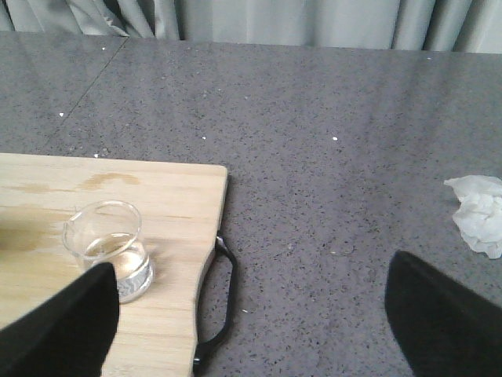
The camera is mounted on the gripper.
how much to nudge the hand left or right for the tissue
In centimeters, please.
right by 20.0 centimeters
how much to nudge the hand left or right for the black handle
In centimeters, please.
left by 3.2 centimeters
what is distance of the black handle to the camera
In centimeters, please.
25.8 centimeters
9 centimeters forward along the gripper axis — would that still leave it short of the tissue?
yes
